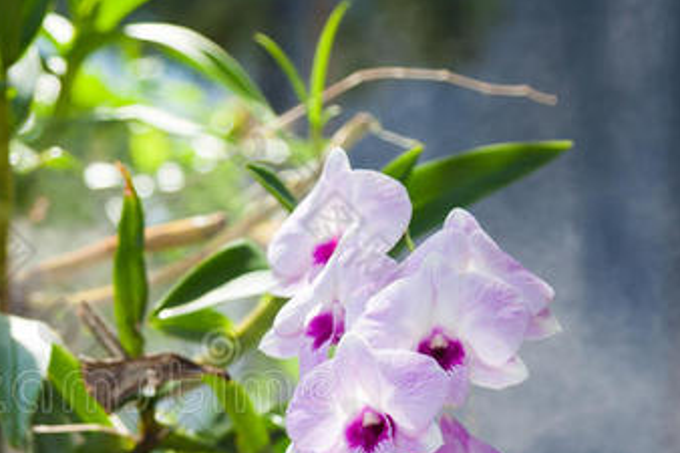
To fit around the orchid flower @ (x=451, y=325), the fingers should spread 6.0 centimeters.
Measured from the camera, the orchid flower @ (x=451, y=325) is 65.2 centimeters away.
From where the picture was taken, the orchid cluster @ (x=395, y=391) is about 62.7 centimeters away.
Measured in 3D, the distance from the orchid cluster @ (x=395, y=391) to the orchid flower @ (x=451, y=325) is 4.4 centimeters.
